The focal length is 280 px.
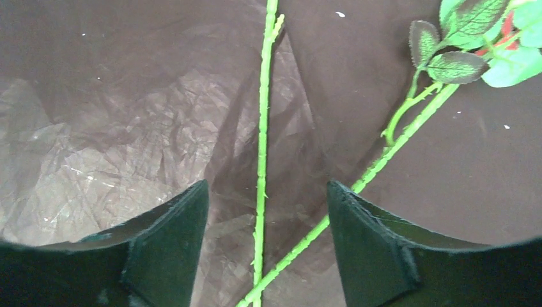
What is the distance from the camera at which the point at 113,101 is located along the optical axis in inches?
6.18

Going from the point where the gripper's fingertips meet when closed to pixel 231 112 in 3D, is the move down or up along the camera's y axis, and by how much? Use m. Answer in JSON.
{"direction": "up", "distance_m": 0.042}

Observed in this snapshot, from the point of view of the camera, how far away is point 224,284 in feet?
0.562

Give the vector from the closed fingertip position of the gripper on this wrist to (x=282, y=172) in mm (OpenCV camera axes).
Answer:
(10, -6, 21)

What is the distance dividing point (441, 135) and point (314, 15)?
0.114 m

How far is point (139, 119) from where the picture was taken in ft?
0.523

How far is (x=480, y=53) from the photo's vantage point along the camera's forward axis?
157 mm

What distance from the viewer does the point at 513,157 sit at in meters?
0.187

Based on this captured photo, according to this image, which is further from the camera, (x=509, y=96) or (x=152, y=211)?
(x=509, y=96)

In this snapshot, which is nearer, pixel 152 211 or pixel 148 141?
pixel 152 211

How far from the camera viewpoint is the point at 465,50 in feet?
0.520

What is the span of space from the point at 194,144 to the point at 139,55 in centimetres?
6.0

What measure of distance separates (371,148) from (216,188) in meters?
0.100

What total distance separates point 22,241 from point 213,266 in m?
0.107

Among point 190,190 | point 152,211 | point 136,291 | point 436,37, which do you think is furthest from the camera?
point 436,37

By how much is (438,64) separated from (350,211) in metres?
0.114

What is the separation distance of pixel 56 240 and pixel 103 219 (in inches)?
1.09

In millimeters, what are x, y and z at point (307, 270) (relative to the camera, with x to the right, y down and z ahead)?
(24, 74, 175)

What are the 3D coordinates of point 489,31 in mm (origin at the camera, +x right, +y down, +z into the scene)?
(122, -69, 152)

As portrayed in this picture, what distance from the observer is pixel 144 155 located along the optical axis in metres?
0.161

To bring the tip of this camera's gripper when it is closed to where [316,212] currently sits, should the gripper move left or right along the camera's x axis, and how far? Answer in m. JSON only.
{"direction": "right", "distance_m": 0.031}

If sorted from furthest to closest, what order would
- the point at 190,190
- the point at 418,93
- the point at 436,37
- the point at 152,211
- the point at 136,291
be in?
1. the point at 418,93
2. the point at 436,37
3. the point at 190,190
4. the point at 152,211
5. the point at 136,291

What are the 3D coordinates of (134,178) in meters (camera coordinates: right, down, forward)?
(-0.079, 0.014, 0.161)

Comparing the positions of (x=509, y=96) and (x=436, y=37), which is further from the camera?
(x=509, y=96)

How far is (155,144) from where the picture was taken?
0.529 ft

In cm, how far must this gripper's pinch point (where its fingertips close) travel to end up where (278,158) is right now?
2.6

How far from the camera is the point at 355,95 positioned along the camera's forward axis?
0.174 m
